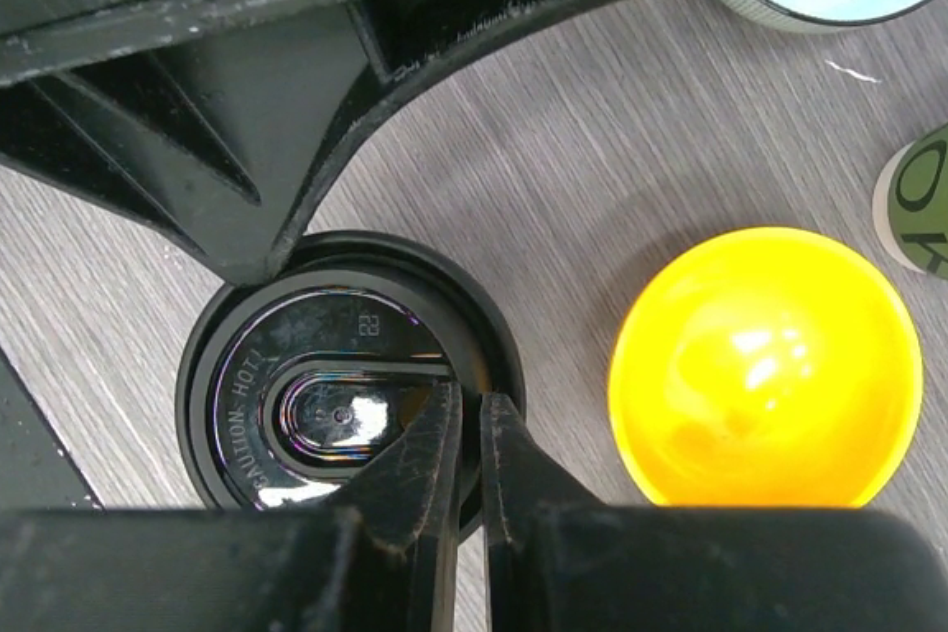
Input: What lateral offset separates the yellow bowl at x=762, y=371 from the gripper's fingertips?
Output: Right by 11.6 cm.
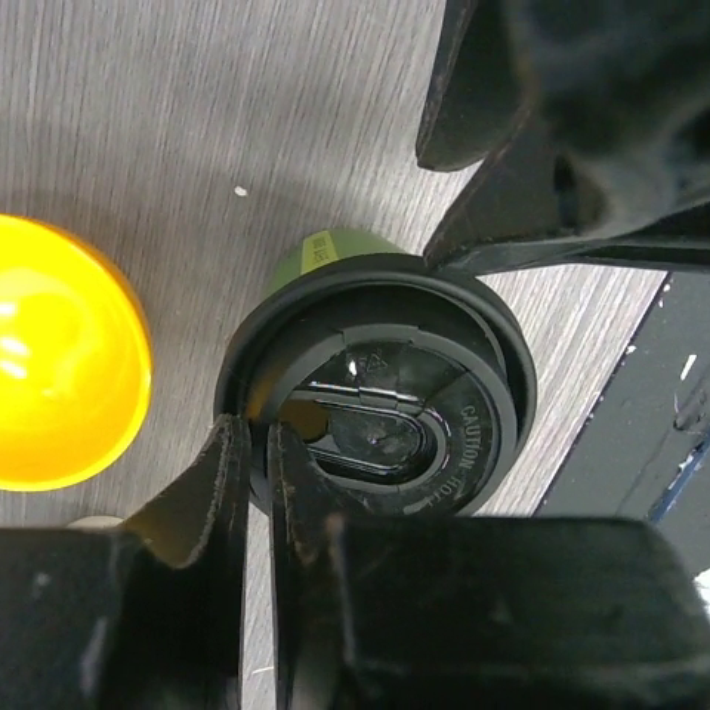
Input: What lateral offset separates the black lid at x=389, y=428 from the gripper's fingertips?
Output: Right by 3.4 cm.
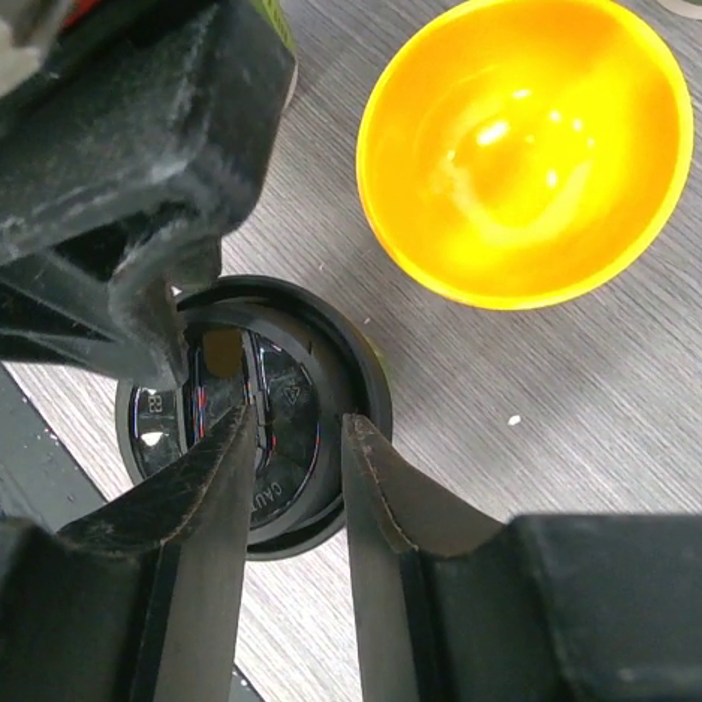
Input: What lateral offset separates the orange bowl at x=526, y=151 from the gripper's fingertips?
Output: Right by 9.2 cm.
